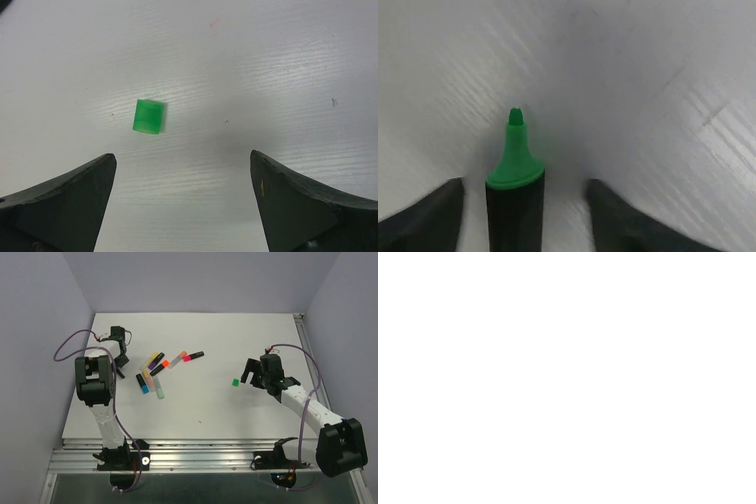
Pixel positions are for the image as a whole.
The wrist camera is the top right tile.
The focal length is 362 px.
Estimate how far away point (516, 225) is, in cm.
13.4
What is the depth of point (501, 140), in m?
0.145
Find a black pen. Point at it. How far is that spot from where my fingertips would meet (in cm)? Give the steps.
Where the fingertips would meet: pixel (525, 186), depth ≈ 14.9 cm
Black pen: pixel (514, 244), depth ≈ 13.7 cm
Ahead = object depth − fingertip depth = 13.7 − 14.9 = -1.2 cm
Right of the fingertips ≈ -0.4 cm
Down from the fingertips ≈ 2.1 cm
Distance = √(ahead² + right² + down²) = √((-1.2)² + (-0.4)² + 2.1²) = 2.5 cm
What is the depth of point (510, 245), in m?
0.137
